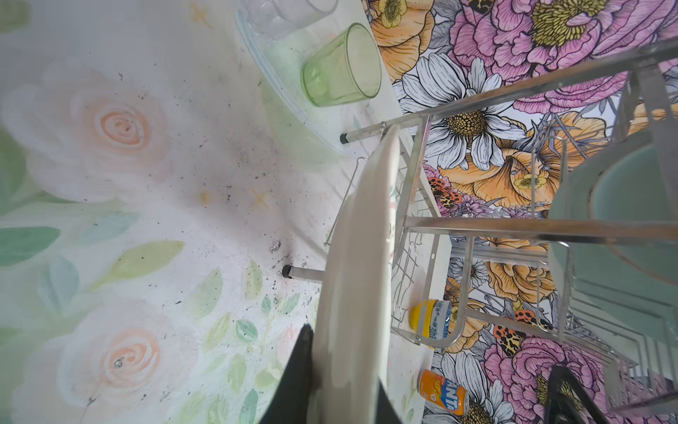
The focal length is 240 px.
Along the camera's viewing axis, the surface at x=77, y=308 is 0.174 m out.
From the lens, the surface at x=522, y=162 is about 0.609 m away.
Between the surface at x=555, y=254 and the surface at x=573, y=124, the lens is nearest to the surface at x=555, y=254.
The depth of the surface at x=548, y=153 is 0.567 m.
